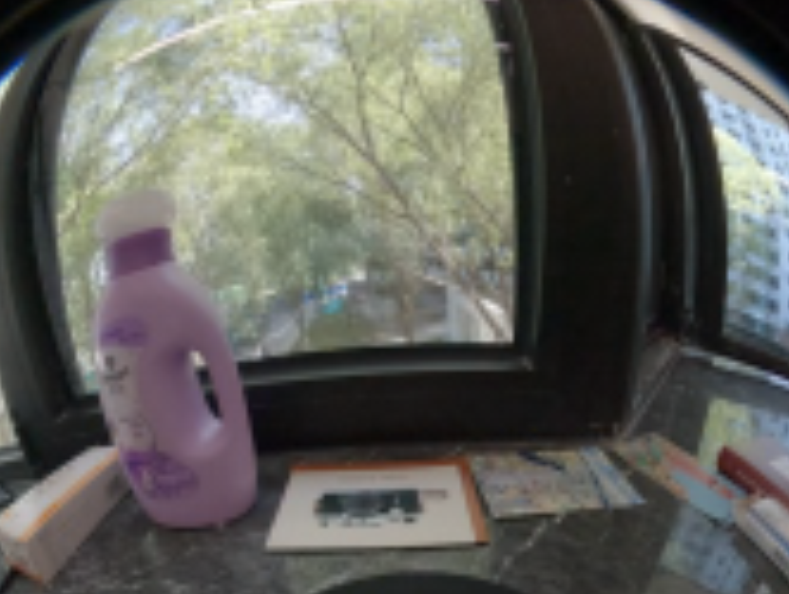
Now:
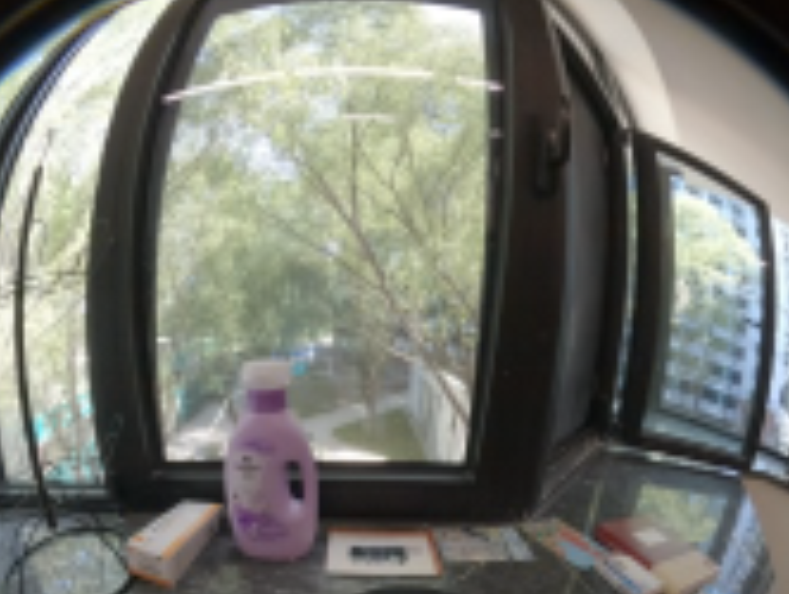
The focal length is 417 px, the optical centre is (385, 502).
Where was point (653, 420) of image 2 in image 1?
[728, 327]
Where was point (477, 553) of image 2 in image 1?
[548, 497]
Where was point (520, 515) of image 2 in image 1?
[609, 430]
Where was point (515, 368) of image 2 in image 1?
[580, 181]
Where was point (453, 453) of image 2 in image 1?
[495, 331]
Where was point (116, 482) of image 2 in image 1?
[23, 438]
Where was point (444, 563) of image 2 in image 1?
[490, 517]
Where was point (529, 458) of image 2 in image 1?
[620, 334]
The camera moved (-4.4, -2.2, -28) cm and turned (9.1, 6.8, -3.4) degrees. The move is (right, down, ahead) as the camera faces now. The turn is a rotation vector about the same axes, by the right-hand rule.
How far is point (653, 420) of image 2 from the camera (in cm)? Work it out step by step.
Match in image 1: (728, 327)
Lens distortion: too large to triangulate
Depth by eye ≈ 114.6 cm
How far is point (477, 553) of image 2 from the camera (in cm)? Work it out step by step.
Match in image 1: (548, 497)
Lens distortion: too large to triangulate
Depth by eye ≈ 62.2 cm
